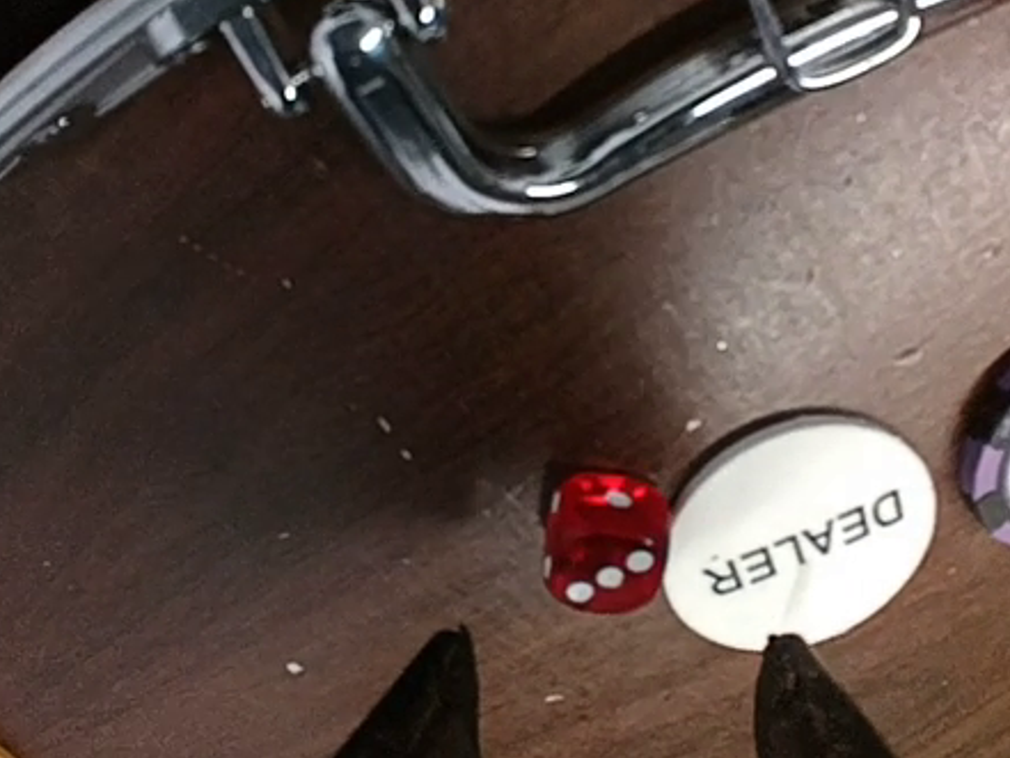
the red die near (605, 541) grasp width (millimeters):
17
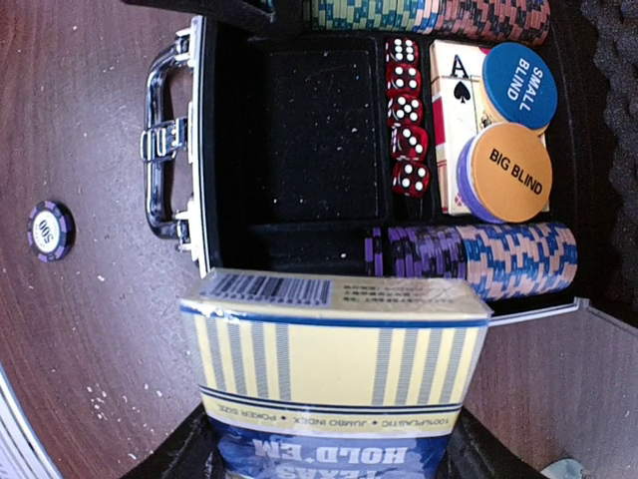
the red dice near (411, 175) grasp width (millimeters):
18
